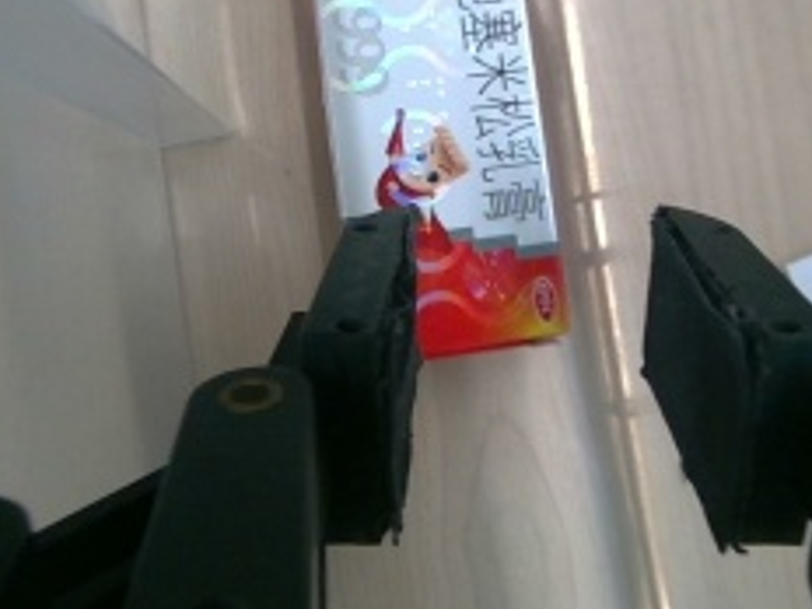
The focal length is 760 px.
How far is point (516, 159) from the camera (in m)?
0.139
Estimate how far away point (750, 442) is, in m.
0.076
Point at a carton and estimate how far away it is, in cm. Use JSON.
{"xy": [439, 64], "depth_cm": 14.0}
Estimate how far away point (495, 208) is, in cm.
13.9
